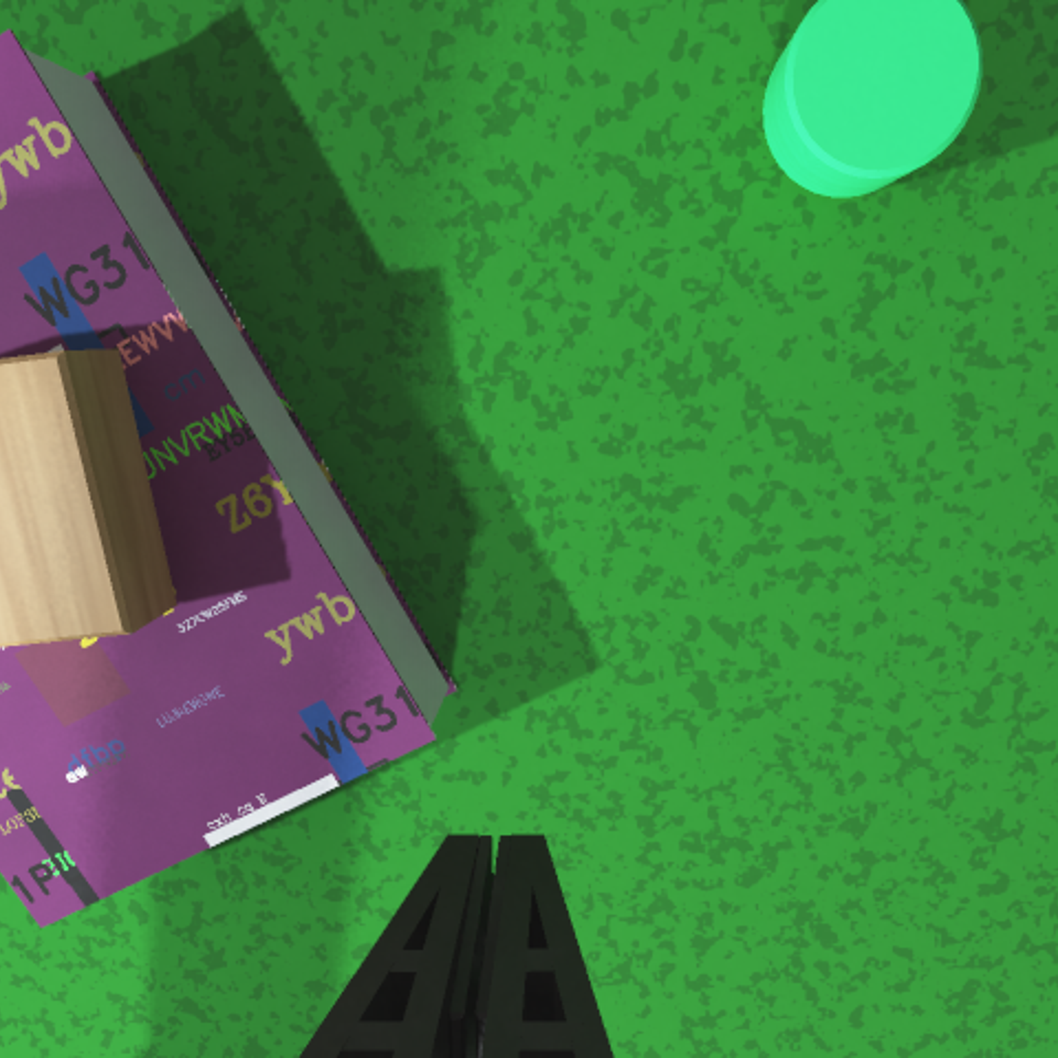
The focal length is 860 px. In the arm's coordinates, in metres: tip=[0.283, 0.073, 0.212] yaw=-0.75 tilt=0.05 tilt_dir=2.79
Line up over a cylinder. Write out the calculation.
Cylinder: pixel (871, 91)
Going straight down, the gripper lands at: (555, 597)
Gap right in the image ≈ 0.070 m
Gap up in the image ≈ 0.123 m
Image right, in the arm's axes = (cos(yaw), sin(yaw)) = (cos(-0.75), sin(-0.75)) = (0.732, -0.682)
Image up, in the arm's axes = (-sin(yaw), cos(yaw)) = (0.682, 0.732)
Move = gap right × image right + gap up × image up = 0.070 × (0.732, -0.682) + 0.123 × (0.682, 0.732) = (0.135, 0.042) m
Target = tip + move = (0.283, 0.073) + (0.135, 0.042) = (0.418, 0.115) m
Length of the move = √(0.135² + 0.042²) = 0.141 m
Already lined up (within 0.02 m)? 0.141 ≥ 0.02, so no
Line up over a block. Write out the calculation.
Block: pixel (29, 497)
Going straight down, the gripper lands at: (555, 597)
Gap right in the image ≈ -0.110 m
Gap up in the image ≈ 0.039 m
Image right, in the arm's axes = (cos(yaw), sin(yaw)) = (cos(-0.75), sin(-0.75)) = (0.732, -0.682)
Image up, in the arm's axes = (-sin(yaw), cos(yaw)) = (0.682, 0.732)
Move = gap right × image right + gap up × image up = -0.110 × (0.732, -0.682) + 0.039 × (0.682, 0.732) = (-0.054, 0.104) m
Target = tip + move = (0.283, 0.073) + (-0.054, 0.104) = (0.229, 0.177) m
Length of the move = √((-0.054)² + 0.104²) = 0.117 m
Already lined up (within 0.02 m)? 0.117 ≥ 0.02, so no
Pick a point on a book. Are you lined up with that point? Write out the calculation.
Book: pixel (239, 488)
Going straight down, the gripper lands at: (555, 597)
Gap right in the image ≈ -0.074 m
Gap up in the image ≈ 0.037 m
Image right, in the arm's axes = (cos(yaw), sin(yaw)) = (cos(-0.75), sin(-0.75)) = (0.732, -0.682)
Image up, in the arm's axes = (-sin(yaw), cos(yaw)) = (0.682, 0.732)
Move = gap right × image right + gap up × image up = -0.074 × (0.732, -0.682) + 0.037 × (0.682, 0.732) = (-0.029, 0.078) m
Target = tip + move = (0.283, 0.073) + (-0.029, 0.078) = (0.254, 0.151) m
Length of the move = √((-0.029)² + 0.078²) = 0.083 m
Lined up (within 0.02 m)? 0.083 ≥ 0.02, so no
